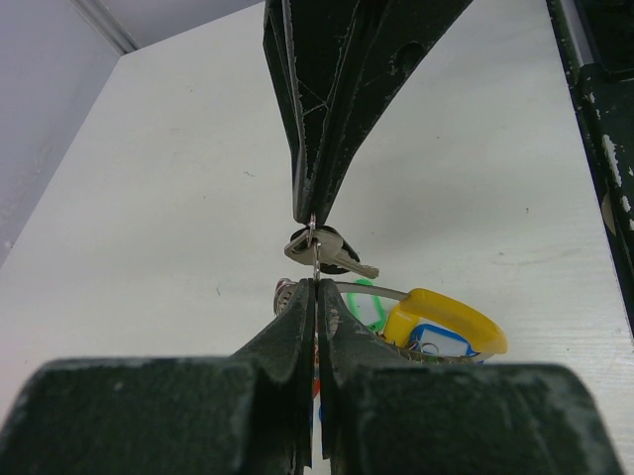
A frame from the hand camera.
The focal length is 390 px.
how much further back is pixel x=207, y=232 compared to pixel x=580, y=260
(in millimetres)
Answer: 150
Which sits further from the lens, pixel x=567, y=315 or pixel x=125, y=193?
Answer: pixel x=125, y=193
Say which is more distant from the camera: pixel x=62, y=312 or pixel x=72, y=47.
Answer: pixel x=72, y=47
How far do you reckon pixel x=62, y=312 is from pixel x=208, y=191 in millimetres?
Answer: 213
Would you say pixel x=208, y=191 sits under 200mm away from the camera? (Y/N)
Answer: N.
